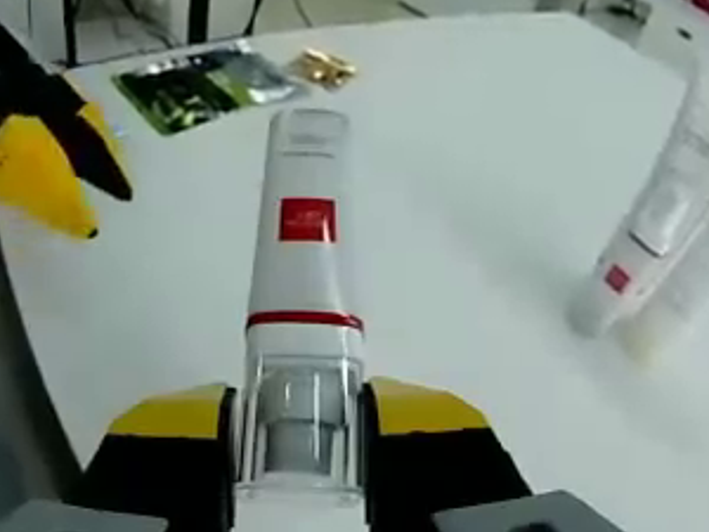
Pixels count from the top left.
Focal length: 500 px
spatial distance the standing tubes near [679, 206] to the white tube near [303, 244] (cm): 24
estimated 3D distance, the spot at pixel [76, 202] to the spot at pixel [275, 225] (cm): 8
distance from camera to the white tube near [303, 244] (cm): 12
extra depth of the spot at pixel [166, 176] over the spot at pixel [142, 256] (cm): 5
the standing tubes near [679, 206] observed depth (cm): 25
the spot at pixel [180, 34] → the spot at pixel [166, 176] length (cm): 175
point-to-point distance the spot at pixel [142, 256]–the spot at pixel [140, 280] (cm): 2
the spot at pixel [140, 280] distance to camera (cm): 27
